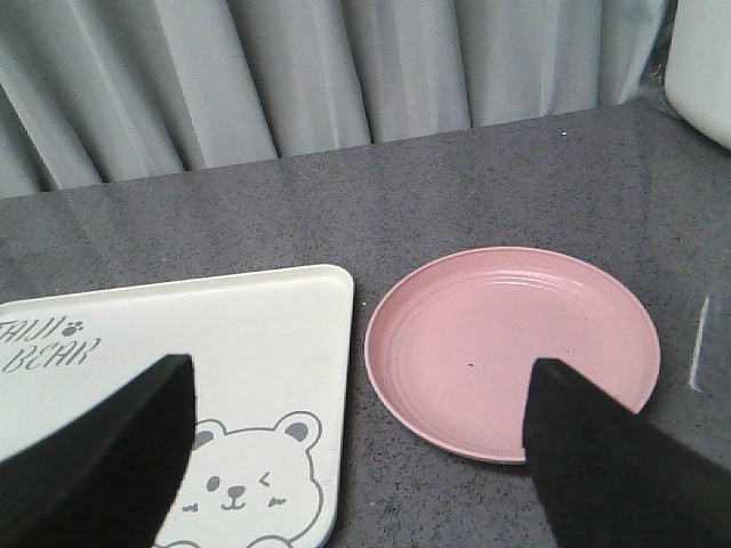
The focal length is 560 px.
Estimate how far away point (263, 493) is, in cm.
36.6
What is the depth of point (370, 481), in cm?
36.3
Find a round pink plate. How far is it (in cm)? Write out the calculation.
Location: (458, 333)
Edges: (385, 402), (631, 294)
Span in pixels = sqrt((631 - 385)^2 + (402 - 294)^2) = 269 px
Real span ≈ 19.5 cm
Depth = focal length * real span / span in pixels = 560 * 19.5 / 269 = 40.6 cm
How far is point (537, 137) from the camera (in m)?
0.681
